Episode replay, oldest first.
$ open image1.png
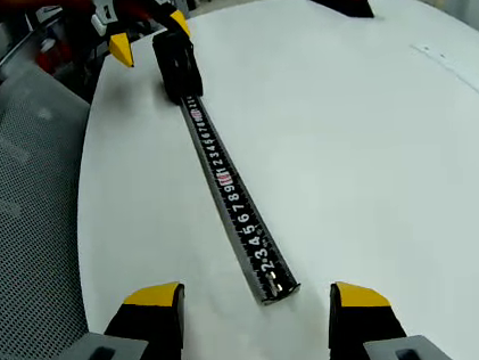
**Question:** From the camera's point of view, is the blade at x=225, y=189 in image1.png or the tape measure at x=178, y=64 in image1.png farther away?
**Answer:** The tape measure is further away.

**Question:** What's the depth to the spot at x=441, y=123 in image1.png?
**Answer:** 205 mm.

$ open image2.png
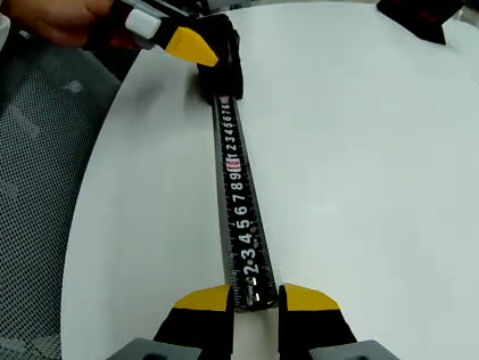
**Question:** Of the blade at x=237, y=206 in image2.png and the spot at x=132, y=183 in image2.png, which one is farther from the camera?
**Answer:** Probably the spot at x=132, y=183 in image2.png.

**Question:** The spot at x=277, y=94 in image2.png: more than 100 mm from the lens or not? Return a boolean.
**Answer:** true

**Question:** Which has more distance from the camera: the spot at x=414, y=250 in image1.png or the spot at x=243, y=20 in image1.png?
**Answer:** It's the spot at x=243, y=20 in image1.png.

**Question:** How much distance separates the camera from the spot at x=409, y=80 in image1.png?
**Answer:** Approximately 256 mm.

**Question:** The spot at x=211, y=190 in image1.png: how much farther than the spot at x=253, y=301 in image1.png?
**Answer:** It's 56 mm deeper.

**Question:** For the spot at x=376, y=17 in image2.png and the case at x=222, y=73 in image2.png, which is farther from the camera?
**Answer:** That's the spot at x=376, y=17 in image2.png.

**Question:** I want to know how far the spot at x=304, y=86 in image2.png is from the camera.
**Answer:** 248 mm from the camera.

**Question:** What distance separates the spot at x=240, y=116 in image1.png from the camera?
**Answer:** The depth is 252 mm.

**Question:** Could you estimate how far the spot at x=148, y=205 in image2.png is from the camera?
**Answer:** It's 184 mm away.

